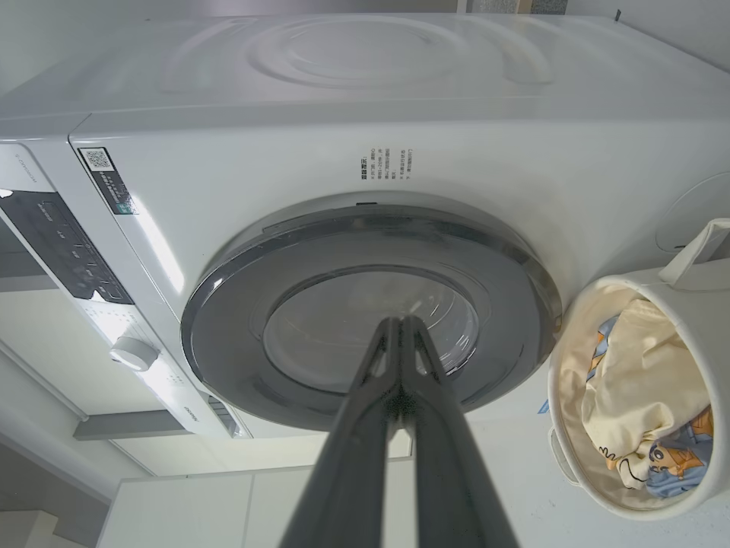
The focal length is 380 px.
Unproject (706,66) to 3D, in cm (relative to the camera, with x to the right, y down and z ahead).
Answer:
(41.4, -25.3, 40.0)

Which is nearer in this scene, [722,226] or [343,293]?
[722,226]

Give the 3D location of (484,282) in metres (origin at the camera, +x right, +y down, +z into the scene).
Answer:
(0.136, 0.011, 0.417)

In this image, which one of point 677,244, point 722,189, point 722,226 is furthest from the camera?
point 677,244

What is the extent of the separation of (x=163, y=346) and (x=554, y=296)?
509 mm

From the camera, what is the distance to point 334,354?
22.87 inches

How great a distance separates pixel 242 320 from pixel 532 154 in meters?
0.363

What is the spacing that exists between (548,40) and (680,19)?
23.6 centimetres

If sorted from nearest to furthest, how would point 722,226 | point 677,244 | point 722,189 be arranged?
point 722,226
point 722,189
point 677,244

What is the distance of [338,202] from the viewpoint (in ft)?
1.181

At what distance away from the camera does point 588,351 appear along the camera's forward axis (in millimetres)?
529

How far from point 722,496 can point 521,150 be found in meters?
0.351

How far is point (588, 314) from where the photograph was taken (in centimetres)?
49.0

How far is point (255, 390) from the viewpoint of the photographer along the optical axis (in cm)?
56.0

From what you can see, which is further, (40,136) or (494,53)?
(494,53)

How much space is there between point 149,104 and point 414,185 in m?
0.259

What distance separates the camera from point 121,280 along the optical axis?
441mm

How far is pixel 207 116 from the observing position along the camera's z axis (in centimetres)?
33.9

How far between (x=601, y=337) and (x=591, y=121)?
12.50 inches

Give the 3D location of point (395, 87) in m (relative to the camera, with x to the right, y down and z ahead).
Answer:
(0.030, -0.185, 0.368)

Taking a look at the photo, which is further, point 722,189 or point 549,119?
point 722,189

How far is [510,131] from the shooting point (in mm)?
324

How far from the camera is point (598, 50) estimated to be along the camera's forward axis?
1.461 ft
